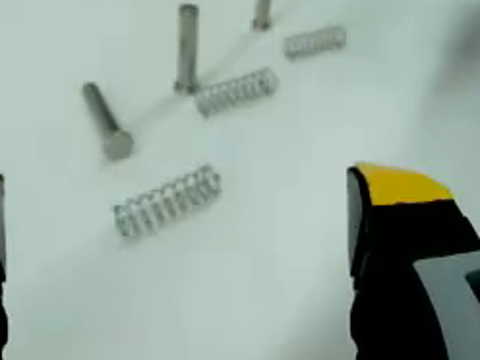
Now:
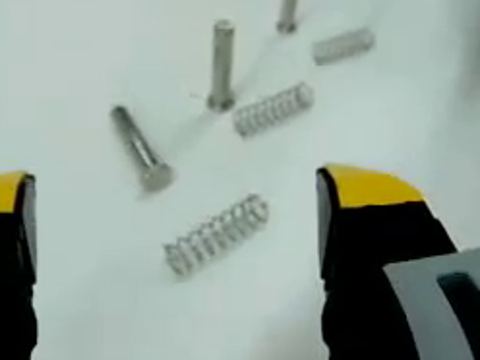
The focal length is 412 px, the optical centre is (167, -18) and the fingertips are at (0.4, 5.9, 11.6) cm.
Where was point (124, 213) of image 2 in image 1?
[87, 182]
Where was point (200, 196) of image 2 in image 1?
[159, 168]
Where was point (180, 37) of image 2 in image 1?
[156, 31]
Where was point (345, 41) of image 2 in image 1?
[316, 37]
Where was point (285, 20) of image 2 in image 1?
[260, 18]
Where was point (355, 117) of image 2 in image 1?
[325, 107]
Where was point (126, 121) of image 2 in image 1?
[96, 96]
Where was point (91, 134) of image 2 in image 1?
[62, 112]
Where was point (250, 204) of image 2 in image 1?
[203, 174]
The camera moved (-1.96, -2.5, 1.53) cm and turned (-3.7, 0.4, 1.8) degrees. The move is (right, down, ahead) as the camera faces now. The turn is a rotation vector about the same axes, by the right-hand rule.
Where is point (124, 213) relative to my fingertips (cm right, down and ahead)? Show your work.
Same point in image 1: (87, 182)
Lens distortion: too large to triangulate
Depth ~ 17.8 cm
Right of the camera ~ -2.1 cm
Down from the camera ~ 11.3 cm
Offset = (right, down, depth) - fingertips = (-2.1, 11.3, 17.8) - (0.4, 5.9, 11.6) = (-2.5, 5.4, 6.2) cm
Between the fingers? no
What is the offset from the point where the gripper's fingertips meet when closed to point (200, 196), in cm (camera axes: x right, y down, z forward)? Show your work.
Same point in image 1: (159, 168)
Lens distortion: too large to triangulate
Depth ~ 18.7 cm
Right of the camera ~ 1.7 cm
Down from the camera ~ 10.8 cm
Offset = (right, down, depth) - fingertips = (1.7, 10.8, 18.7) - (0.4, 5.9, 11.6) = (1.3, 4.9, 7.1) cm
Between the fingers? no
